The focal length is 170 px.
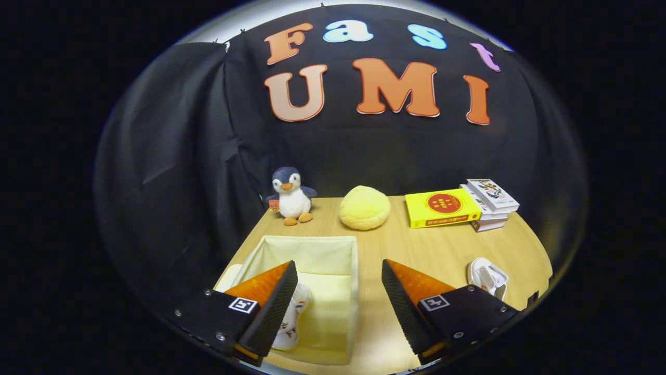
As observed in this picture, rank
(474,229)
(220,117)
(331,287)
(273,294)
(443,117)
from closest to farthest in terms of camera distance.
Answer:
(273,294), (331,287), (474,229), (443,117), (220,117)

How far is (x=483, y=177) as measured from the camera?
2.178 ft

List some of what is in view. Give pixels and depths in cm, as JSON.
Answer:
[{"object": "worktop", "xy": [416, 250], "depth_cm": 44.7}, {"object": "open storage box", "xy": [333, 260], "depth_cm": 33.7}]

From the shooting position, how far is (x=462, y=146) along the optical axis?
62.2cm

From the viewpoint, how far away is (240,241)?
0.912 m

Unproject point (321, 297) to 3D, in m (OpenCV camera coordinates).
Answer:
(-0.040, 0.274, 0.328)

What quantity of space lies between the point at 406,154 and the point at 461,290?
735 mm

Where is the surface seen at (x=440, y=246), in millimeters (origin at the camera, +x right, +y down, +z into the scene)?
(318, 187, 440)

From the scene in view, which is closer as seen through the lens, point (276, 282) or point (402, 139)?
point (276, 282)

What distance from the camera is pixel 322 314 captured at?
281mm

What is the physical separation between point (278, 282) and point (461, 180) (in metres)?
0.913

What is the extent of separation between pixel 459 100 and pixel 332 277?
915mm

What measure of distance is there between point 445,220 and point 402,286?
1.675 ft

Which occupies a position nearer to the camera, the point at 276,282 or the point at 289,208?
the point at 276,282

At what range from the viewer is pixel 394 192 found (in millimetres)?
814

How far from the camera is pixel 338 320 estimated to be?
0.264m

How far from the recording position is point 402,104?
0.586m

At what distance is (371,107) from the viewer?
2.042 ft
